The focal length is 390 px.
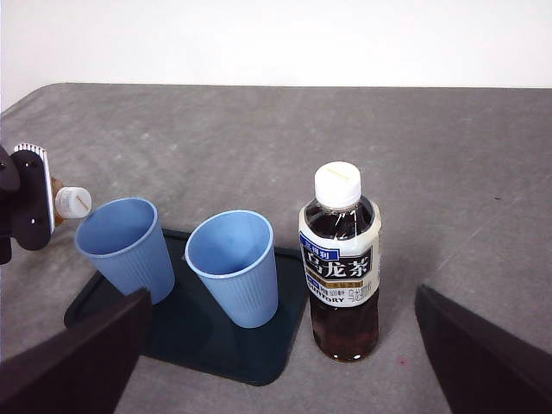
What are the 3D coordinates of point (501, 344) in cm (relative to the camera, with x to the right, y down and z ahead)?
(4.7, 3.0, 8.5)

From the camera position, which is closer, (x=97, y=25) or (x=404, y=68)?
(x=404, y=68)

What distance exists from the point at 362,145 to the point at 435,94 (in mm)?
195

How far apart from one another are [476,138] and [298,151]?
0.272 m

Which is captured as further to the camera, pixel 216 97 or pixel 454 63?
pixel 216 97

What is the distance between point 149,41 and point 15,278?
0.532 meters

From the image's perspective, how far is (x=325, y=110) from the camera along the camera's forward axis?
0.713 m

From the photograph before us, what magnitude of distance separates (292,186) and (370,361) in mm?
274

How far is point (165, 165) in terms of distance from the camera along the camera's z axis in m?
0.650

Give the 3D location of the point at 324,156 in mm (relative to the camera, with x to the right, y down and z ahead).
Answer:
(66, -78, 616)

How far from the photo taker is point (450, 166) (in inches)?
21.96

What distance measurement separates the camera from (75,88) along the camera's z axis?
920 mm

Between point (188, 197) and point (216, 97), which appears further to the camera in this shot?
point (216, 97)

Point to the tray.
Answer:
(216, 357)

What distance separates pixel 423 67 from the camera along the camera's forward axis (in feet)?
2.311

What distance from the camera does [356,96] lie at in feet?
2.414

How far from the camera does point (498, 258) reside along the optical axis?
1.435 feet

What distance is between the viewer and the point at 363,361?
37.6 centimetres
